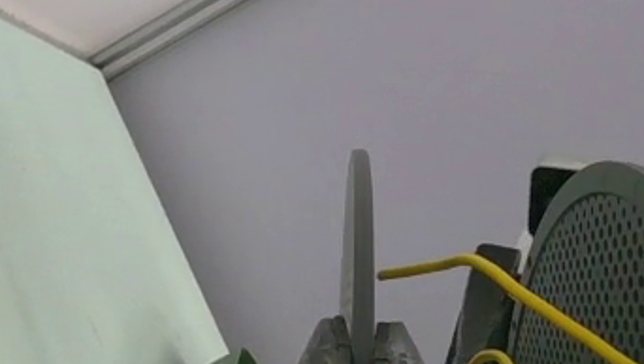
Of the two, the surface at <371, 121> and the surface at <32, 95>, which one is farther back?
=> the surface at <371, 121>
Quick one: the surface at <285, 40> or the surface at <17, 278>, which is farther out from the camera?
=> the surface at <285, 40>
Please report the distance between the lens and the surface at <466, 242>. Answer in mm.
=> about 876 mm
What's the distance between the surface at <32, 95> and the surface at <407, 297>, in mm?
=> about 429 mm
